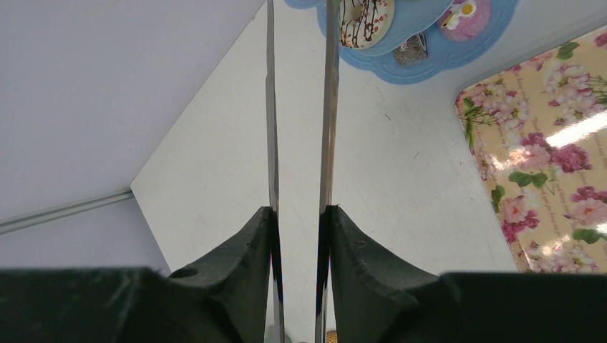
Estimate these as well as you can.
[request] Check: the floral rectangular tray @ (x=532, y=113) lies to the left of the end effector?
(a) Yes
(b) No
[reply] b
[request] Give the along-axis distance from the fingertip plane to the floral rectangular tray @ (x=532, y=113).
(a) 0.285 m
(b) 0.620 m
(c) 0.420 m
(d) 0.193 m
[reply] d
